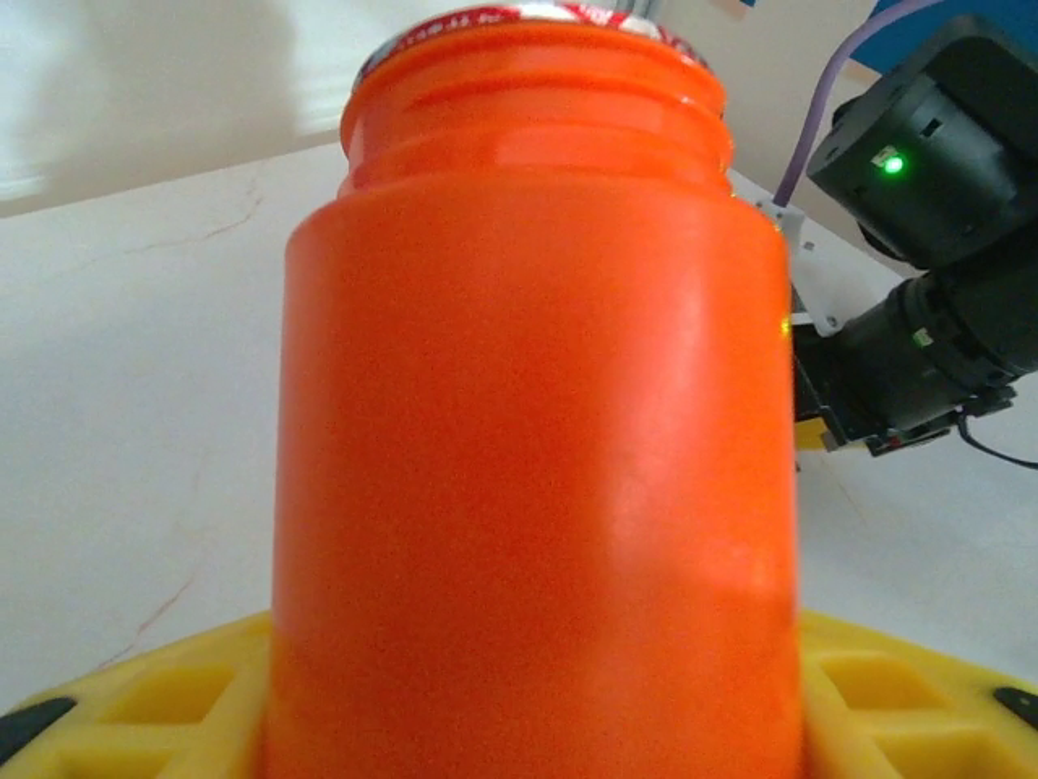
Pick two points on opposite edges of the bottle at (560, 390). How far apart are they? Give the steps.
Real size ≈ 5.3 cm
Edges: (281, 390), (790, 390)
Size in the image = 790 − 281 = 509 px
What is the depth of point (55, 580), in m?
0.26
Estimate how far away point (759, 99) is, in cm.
68.3
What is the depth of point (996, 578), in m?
0.38
